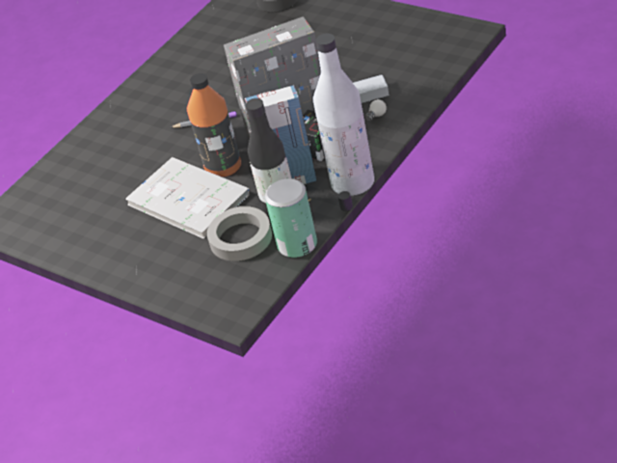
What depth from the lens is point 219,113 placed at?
220.4 cm

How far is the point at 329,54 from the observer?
202.4cm

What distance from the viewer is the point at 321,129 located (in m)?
2.121

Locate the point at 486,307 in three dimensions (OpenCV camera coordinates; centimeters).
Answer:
(42.5, 18.1, 304.3)

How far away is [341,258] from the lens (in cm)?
324.5

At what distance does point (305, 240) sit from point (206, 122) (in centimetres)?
29.2

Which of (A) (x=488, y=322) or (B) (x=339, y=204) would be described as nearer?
(B) (x=339, y=204)

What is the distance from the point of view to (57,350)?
317.9 centimetres

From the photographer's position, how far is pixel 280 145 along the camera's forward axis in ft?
6.873

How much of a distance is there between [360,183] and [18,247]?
61.1 cm

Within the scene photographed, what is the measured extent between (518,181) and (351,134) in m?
1.325

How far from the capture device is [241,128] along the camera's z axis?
2384mm

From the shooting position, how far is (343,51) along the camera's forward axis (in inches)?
98.76

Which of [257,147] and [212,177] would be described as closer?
[257,147]

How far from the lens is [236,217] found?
2181 millimetres

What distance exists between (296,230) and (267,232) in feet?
0.278

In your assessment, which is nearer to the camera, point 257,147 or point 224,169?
point 257,147

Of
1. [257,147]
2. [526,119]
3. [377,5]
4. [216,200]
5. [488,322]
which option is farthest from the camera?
[526,119]

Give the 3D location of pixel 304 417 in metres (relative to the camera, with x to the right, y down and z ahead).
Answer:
(-0.010, 0.421, 2.894)

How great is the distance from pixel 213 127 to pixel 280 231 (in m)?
0.260

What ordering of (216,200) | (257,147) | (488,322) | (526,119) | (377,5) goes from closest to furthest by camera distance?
(257,147)
(216,200)
(377,5)
(488,322)
(526,119)

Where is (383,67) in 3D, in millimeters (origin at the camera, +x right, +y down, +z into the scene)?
(144, -316, 2450)

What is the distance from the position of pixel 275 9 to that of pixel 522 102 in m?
1.155
